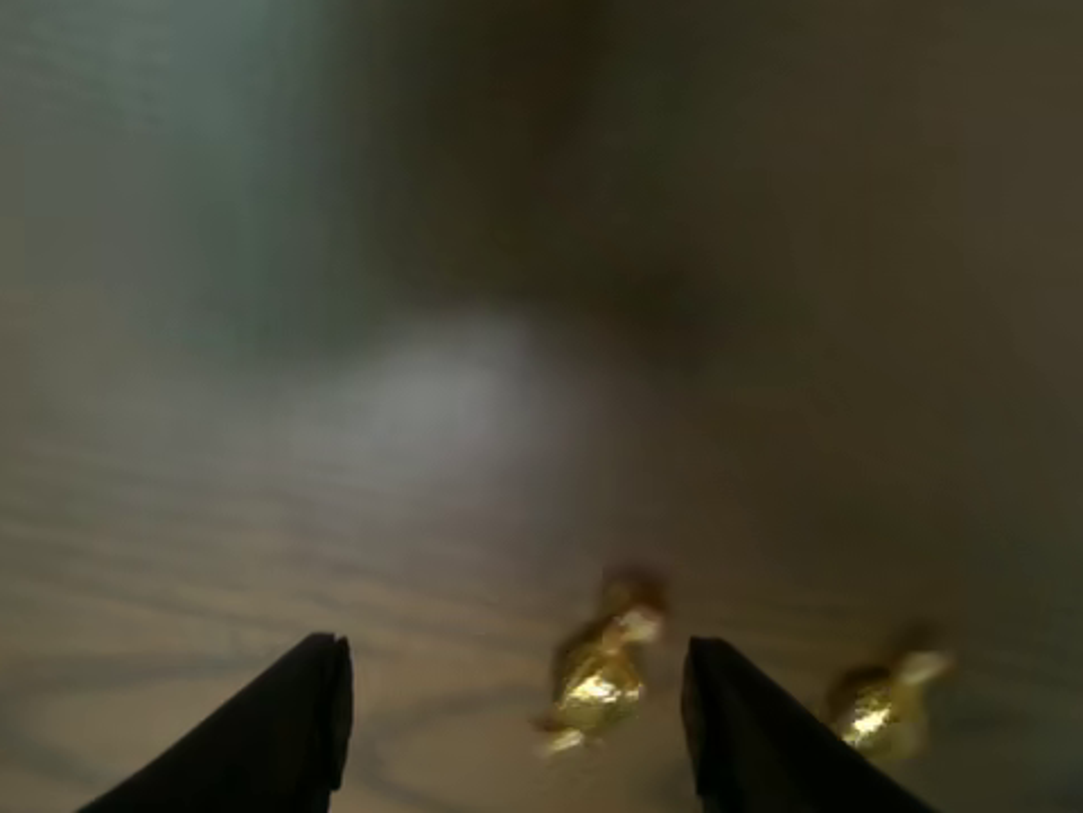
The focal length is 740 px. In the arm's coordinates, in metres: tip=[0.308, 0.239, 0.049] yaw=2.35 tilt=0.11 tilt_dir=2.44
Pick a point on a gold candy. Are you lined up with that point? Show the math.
Gold candy: at (878, 710)
Going straight down, the gripper lands at: (501, 420)
Gap right in the image ~ 0.103 m
Gap up in the image ~ -0.091 m
Image right, in the arm's axes = (cos(yaw), sin(yaw)) = (cos(2.35), sin(2.35)) = (-0.703, 0.711)
Image up, in the arm's axes = (-sin(yaw), cos(yaw)) = (-0.711, -0.703)
Move = gap right * image right + gap up * image up = 0.103 * (-0.703, 0.711) + (-0.091) * (-0.711, -0.703) = (-0.008, 0.137) m
Goal = tip + move = (0.308, 0.239) + (-0.008, 0.137) = (0.300, 0.376) m
Distance to move = sqrt((-0.008)**2 + 0.137**2) = 0.137 m
Lined up (within 0.02 m)? 0.137 >= 0.02, so no
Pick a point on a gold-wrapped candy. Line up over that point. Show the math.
Gold-wrapped candy: at (599, 678)
Going straight down, the gripper lands at: (501, 420)
Gap right in the image ~ 0.025 m
Gap up in the image ~ -0.074 m
Image right, in the arm's axes = (cos(yaw), sin(yaw)) = (cos(2.35), sin(2.35)) = (-0.703, 0.711)
Image up, in the arm's axes = (-sin(yaw), cos(yaw)) = (-0.711, -0.703)
Move = gap right * image right + gap up * image up = 0.025 * (-0.703, 0.711) + (-0.074) * (-0.711, -0.703) = (0.035, 0.070) m
Goal = tip + move = (0.308, 0.239) + (0.035, 0.070) = (0.343, 0.309) m
Distance to move = sqrt(0.035**2 + 0.070**2) = 0.078 m
Lined up to begin with (within 0.02 m)? 0.078 >= 0.02, so no
